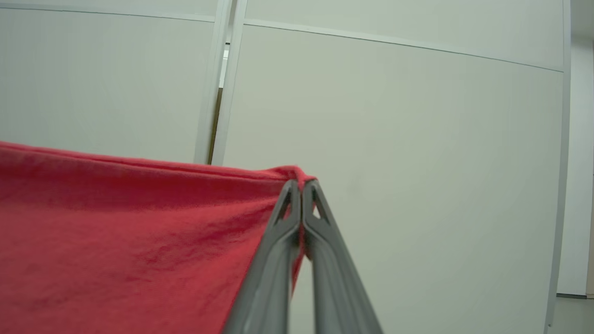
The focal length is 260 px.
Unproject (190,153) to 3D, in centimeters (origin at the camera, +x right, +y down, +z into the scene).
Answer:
(-31.1, -3.9, 73.9)

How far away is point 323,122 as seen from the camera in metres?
0.745

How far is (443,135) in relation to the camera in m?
0.752

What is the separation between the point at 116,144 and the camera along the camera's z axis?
737mm

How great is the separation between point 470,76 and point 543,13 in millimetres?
373

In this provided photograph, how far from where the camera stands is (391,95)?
75.8cm

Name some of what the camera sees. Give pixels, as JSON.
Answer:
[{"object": "garment", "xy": [119, 238]}]

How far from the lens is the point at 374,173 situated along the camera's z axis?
736 millimetres

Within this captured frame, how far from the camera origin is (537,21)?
2.638ft

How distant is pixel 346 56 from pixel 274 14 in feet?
0.849

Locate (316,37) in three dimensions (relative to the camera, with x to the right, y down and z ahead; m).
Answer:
(0.061, -0.392, 0.766)

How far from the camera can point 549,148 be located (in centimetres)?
76.1

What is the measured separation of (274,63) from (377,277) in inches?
26.99

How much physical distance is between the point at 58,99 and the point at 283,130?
70.3 centimetres

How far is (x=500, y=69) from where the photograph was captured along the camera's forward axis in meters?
0.777
